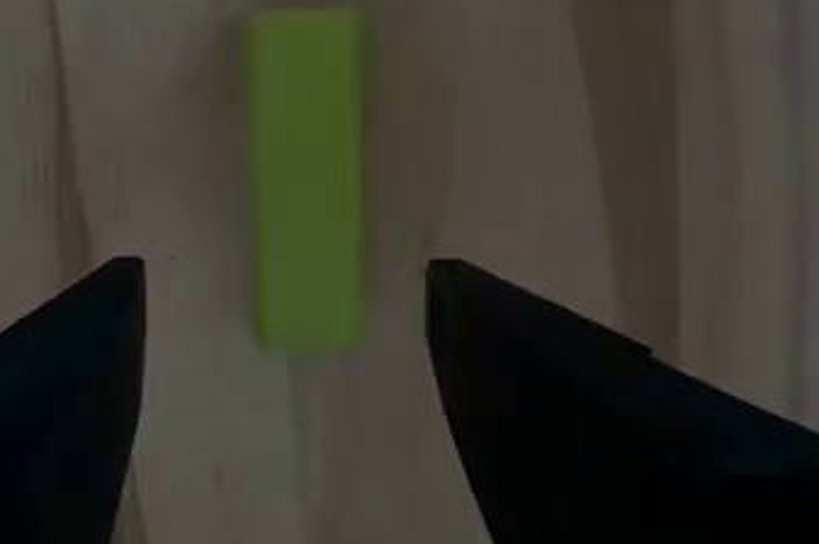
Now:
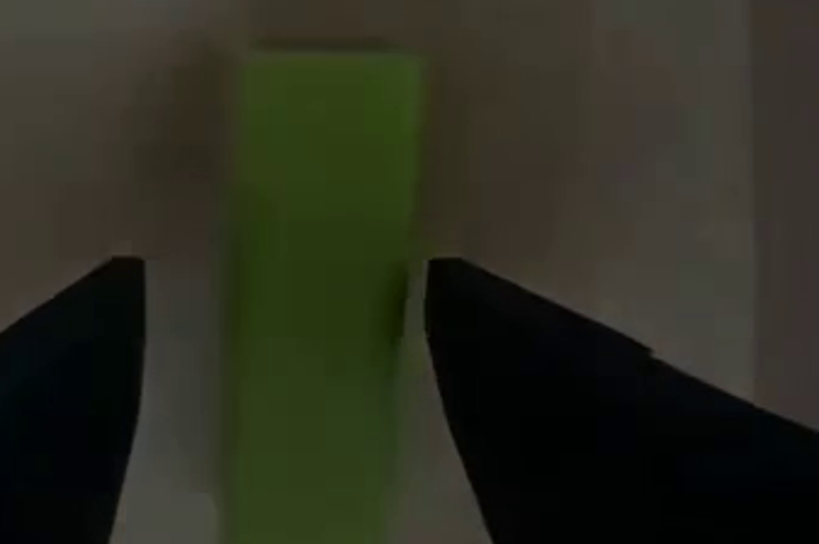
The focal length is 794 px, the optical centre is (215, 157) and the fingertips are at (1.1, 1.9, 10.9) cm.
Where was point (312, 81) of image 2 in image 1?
[291, 35]
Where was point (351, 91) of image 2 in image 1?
[315, 40]
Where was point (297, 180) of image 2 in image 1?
[286, 100]
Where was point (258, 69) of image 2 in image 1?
[261, 26]
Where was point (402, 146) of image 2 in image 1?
[347, 74]
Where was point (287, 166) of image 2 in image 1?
[279, 91]
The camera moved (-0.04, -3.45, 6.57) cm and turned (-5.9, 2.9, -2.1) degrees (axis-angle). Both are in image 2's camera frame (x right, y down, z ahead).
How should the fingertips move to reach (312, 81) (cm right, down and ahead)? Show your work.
Match in image 1: (291, 35)
Lens distortion: small
With the camera's turn undone = (291, 35) rotated by (5.9, -2.9, 2.1) degrees = (258, -48)
Shift in y = -48 - 81 = -129 px
Pixels from centre = -48 - 157 = -205 px
Depth = (focal length * move down - pixels from centre * move ahead) / shift = (794 * (-3.45) - (-205) * 6.57) / (-129) = (-2739.3 - (-1346.85)) / (-129) = -1392.45 / (-129) = 10.8 cm
Right of the camera = (x - centre x) * depth / focal length = (312 - 215) * 10.8 / 794 = 1.3 cm
Down from the camera = (y - centre y) * depth / focal length = (81 - 157) * 10.8 / 794 = -1.0 cm
Offset = (right, down, depth) - fingertips = (1.3, -1.0, 10.8) - (1.1, 1.9, 10.9) = (0.2, -2.9, -0.1) cm
Between the fingers? no
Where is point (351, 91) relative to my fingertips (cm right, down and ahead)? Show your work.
Match in image 1: (315, 40)
Lens distortion: small
With the camera's turn undone = (315, 40) rotated by (5.9, -2.9, 2.1) degrees = (282, -41)
Shift in y = -41 - 91 = -132 px
Pixels from centre = -41 - 157 = -198 px
Depth = (focal length * move down - pixels from centre * move ahead) / shift = (794 * (-3.45) - (-198) * 6.57) / (-132) = (-2739.3 - (-1300.86)) / (-132) = -1438.44 / (-132) = 10.9 cm
Right of the camera = (x - centre x) * depth / focal length = (351 - 215) * 10.9 / 794 = 1.9 cm
Down from the camera = (y - centre y) * depth / focal length = (91 - 157) * 10.9 / 794 = -0.9 cm
Offset = (right, down, depth) - fingertips = (1.9, -0.9, 10.9) - (1.1, 1.9, 10.9) = (0.8, -2.8, 0.0) cm
Between the fingers? no
